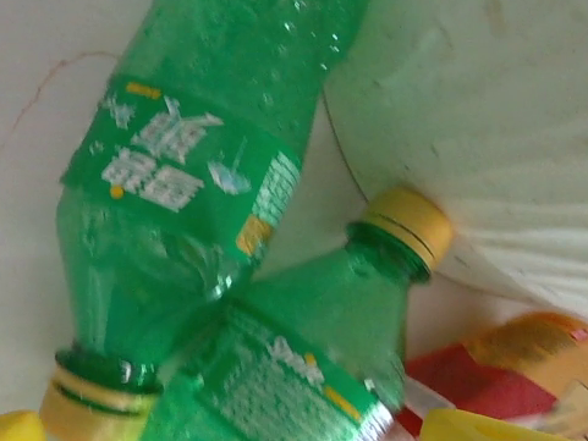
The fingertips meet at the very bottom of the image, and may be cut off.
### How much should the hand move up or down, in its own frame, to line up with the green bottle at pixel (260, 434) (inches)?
down by 0.8 inches

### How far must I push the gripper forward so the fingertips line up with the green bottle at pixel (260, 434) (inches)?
roughly 0.8 inches

